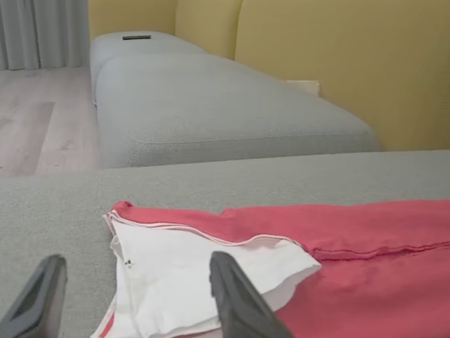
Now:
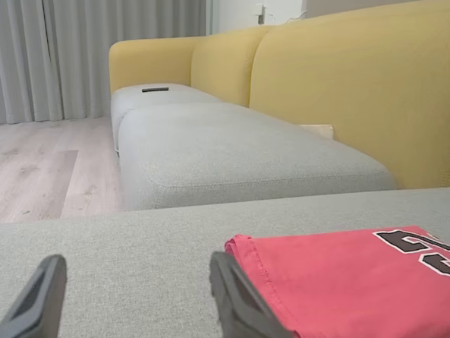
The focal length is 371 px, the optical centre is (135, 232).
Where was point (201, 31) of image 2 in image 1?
out of view
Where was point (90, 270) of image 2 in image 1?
[53, 234]
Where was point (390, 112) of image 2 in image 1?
[379, 68]
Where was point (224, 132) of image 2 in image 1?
[206, 85]
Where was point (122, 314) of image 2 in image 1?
[85, 285]
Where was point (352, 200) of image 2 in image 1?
[335, 162]
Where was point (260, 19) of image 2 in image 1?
out of view
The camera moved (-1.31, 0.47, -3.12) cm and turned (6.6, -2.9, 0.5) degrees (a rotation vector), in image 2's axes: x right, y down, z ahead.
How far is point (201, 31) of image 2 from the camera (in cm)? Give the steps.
Same point in image 1: out of view, so can't triangulate
Depth by eye ≈ 359.2 cm
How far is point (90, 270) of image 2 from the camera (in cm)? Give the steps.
Same point in image 1: (53, 234)
Lens distortion: small
Corrected for the turn = (53, 234) rotated by (-6.6, 2.9, -0.5) degrees = (72, 277)
Shift in x = 72 - 90 = -18 px
Pixels from centre = 72 - 135 = -63 px
Depth = (focal length × move right - pixels from centre × move ahead) / shift = (371 × (-1.31) - (-63) × (-3.12)) / (-18) = (-486.01 - 196.56) / (-18) = -682.57 / (-18) = 37.9 cm
